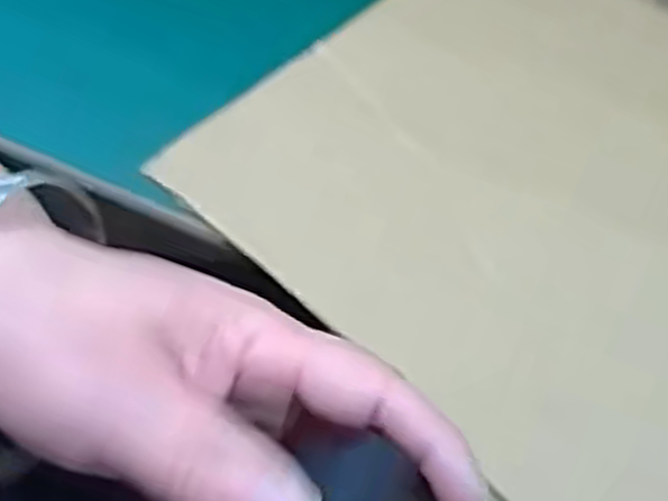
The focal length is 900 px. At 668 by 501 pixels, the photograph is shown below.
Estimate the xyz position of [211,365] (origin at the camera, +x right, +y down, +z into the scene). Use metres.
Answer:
(-0.028, 0.027, 0.225)

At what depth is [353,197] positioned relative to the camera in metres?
0.339

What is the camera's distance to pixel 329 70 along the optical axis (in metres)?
0.377

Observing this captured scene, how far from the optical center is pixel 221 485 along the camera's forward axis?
0.669 ft

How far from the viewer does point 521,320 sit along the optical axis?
302 mm

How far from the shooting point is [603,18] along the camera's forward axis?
1.238 ft

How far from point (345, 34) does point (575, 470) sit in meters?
0.207

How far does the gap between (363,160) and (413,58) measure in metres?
0.055

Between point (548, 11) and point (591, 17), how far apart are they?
0.062 feet

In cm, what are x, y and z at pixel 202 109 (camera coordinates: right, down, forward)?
(-5.1, -5.7, 37.5)

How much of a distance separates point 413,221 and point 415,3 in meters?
0.116

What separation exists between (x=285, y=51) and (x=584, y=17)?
130 mm

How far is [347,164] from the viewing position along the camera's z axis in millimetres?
348

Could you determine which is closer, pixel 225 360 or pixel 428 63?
pixel 225 360

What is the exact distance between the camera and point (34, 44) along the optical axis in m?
0.405

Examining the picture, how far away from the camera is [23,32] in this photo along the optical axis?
1.349 ft

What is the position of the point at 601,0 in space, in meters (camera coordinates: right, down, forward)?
(0.118, -0.112, 0.383)

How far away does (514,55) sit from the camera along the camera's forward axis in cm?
36.7
